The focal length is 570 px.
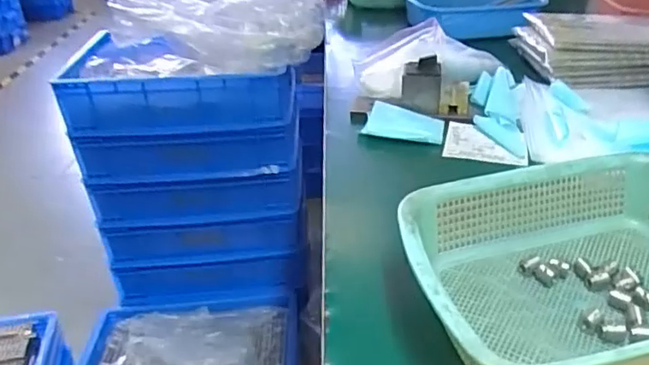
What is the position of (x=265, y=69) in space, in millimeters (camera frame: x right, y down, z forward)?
(-108, -214, 1091)

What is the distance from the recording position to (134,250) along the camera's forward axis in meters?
1.243

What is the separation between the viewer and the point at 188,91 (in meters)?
1.067

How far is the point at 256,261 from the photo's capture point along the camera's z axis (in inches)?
50.67

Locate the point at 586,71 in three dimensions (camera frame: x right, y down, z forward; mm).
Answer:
(427, -182, 863)

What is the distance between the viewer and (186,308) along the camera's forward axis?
1.287 m

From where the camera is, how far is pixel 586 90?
87.3 cm

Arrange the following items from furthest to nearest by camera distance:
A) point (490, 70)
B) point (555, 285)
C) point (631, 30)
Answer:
point (631, 30) > point (490, 70) > point (555, 285)

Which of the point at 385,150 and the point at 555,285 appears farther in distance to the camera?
the point at 385,150

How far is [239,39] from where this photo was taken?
103.0 centimetres

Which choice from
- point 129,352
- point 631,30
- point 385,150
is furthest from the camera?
point 129,352

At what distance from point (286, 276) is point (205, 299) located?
0.175 metres

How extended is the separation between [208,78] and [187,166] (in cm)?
18.6

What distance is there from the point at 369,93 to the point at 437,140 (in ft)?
0.545

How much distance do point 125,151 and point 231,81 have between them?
0.772 ft

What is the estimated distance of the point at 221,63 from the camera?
43.41 inches

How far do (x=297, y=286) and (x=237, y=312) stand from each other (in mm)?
135

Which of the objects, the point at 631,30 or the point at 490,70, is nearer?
the point at 490,70

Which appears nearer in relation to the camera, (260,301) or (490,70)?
(490,70)

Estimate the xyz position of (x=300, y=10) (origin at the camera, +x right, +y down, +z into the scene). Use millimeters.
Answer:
(-46, -349, 1150)

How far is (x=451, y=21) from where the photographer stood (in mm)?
1105

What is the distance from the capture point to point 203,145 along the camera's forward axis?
112.7 cm

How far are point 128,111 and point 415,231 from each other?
30.42 inches
